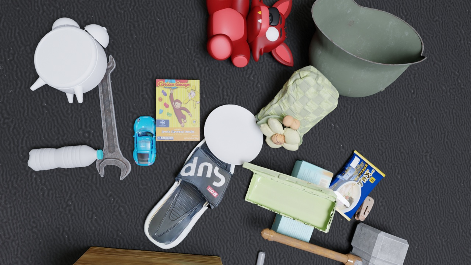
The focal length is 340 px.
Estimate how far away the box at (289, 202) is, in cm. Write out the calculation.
Endpoints: (242, 166), (336, 199)
True size ≈ 19.8 cm
Size in pixels = √((336 − 242)² + (199 − 166)²) = 100 px
Depth = focal length × true size / size in pixels = 340 × 19.8 / 100 = 67.3 cm
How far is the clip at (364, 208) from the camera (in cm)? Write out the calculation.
Endpoints: (372, 198), (357, 220)
True size ≈ 6.2 cm
Size in pixels = √((372 − 357)² + (220 − 198)²) = 27 px
Depth = focal length × true size / size in pixels = 340 × 6.2 / 27 = 78.1 cm
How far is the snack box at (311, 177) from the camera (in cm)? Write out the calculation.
Endpoints: (315, 165), (289, 236)
True size ≈ 16.5 cm
Size in pixels = √((315 − 289)² + (236 − 165)²) = 76 px
Depth = focal length × true size / size in pixels = 340 × 16.5 / 76 = 73.8 cm
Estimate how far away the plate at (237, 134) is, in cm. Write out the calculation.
Endpoints: (232, 104), (232, 164)
True size ≈ 13.0 cm
Size in pixels = 164 − 104 = 60 px
Depth = focal length × true size / size in pixels = 340 × 13.0 / 60 = 73.7 cm
